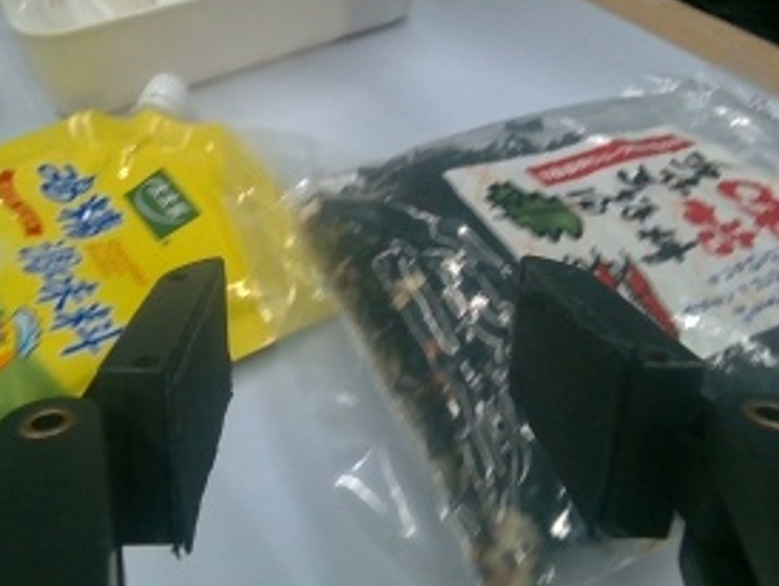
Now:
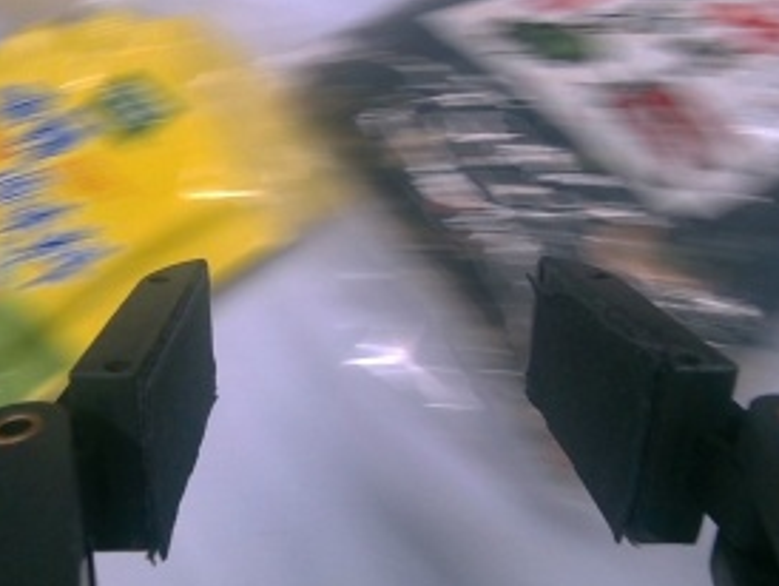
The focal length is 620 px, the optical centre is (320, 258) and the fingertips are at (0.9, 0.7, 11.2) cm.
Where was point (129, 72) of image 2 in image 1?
[163, 170]
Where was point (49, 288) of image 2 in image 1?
[77, 358]
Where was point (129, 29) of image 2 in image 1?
[169, 131]
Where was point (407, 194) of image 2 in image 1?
[394, 330]
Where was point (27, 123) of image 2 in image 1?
[70, 202]
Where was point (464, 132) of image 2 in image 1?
[452, 284]
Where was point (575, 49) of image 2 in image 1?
[564, 224]
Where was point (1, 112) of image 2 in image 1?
[49, 188]
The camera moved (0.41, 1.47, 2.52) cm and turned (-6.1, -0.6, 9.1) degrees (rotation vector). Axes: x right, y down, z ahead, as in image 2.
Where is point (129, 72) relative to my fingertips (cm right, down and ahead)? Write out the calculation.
Match in image 1: (163, 170)
Lens distortion: small
Without the rotation = (163, 170) rotated by (6.1, 0.6, -9.1) degrees = (150, 128)
Shift in y = 128 − 72 = 56 px
Pixels from centre = 128 − 258 = -130 px
Depth = (focal length × move down − pixels from centre × move ahead) / shift = (620 × 1.47 − (-130) × 2.52) / 56 = (911.4 − (-327.6)) / 56 = 1239 / 56 = 22.1 cm
Right of the camera = (x − centre x) × depth / focal length = (129 − 320) × 22.1 / 620 = -6.8 cm
Down from the camera = (y − centre y) × depth / focal length = (72 − 258) × 22.1 / 620 = -6.6 cm
From the fingertips = (right, down, depth) − fingertips = (-6.8, -6.6, 22.1) − (0.9, 0.7, 11.2) = (-7.7, -7.3, 10.9) cm
Would closing now pinch that exact spot? no
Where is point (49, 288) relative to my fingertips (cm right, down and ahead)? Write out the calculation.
Match in image 1: (77, 358)
Lens distortion: small
Without the rotation = (77, 358) rotated by (6.1, 0.6, -9.1) degrees = (101, 327)
Shift in x = 101 − 49 = 52 px
Pixels from centre = 101 − 320 = -219 px
Depth = (focal length × move right − pixels from centre × move ahead) / shift = (620 × 0.41 − (-219) × 2.52) / 52 = (254.2 − (-551.88)) / 52 = 806.08 / 52 = 15.5 cm
Right of the camera = (x − centre x) × depth / focal length = (49 − 320) × 15.5 / 620 = -6.8 cm
Down from the camera = (y − centre y) × depth / focal length = (288 − 258) × 15.5 / 620 = 0.8 cm
From the fingertips = (right, down, depth) − fingertips = (-6.8, 0.8, 15.5) − (0.9, 0.7, 11.2) = (-7.7, 0.1, 4.3) cm
Would closing now pinch that exact spot? no
